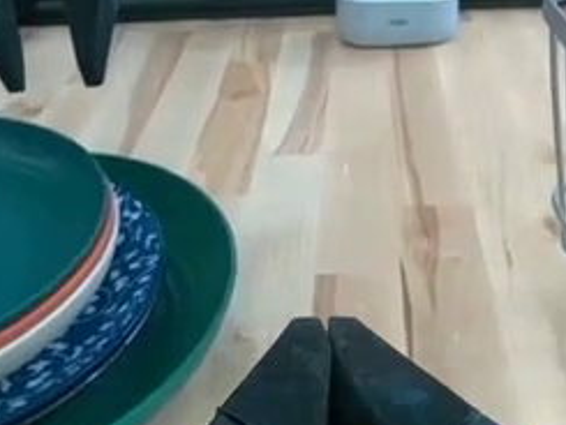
Along the viewing direction, how far away is the spot at (172, 192)? Roughly is fine. Tell me briefly.
Around 396 mm.
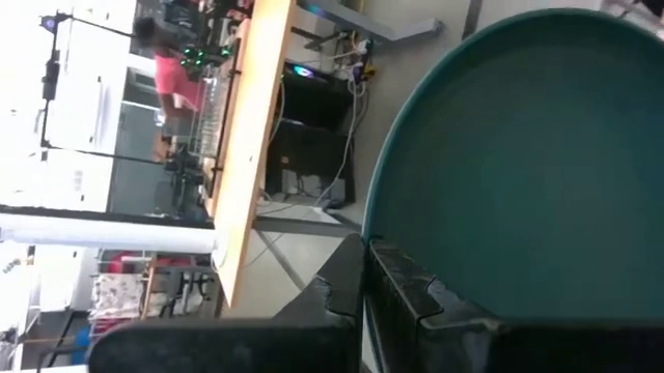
Along the viewing direction, how far away is the spot at (337, 83)? Roughly is fine. Tell me briefly.
Around 2308 mm.
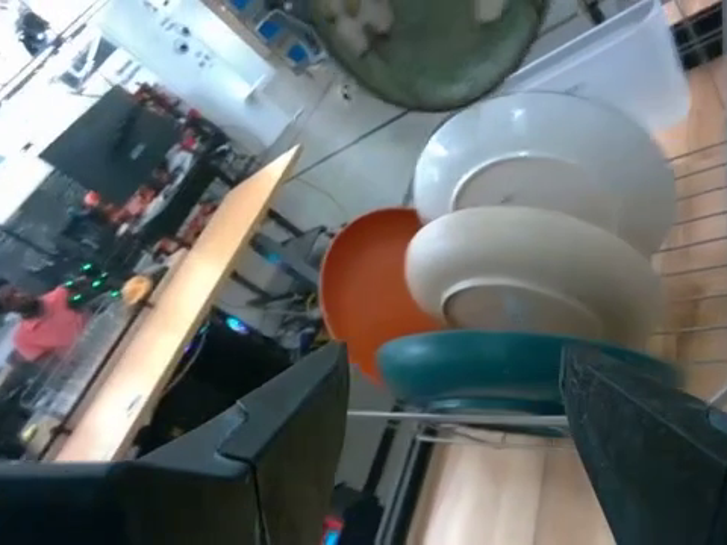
Along the viewing direction, how far away is the spot at (711, 88)? Roughly is fine. Tell me briefly.
Around 473 mm.
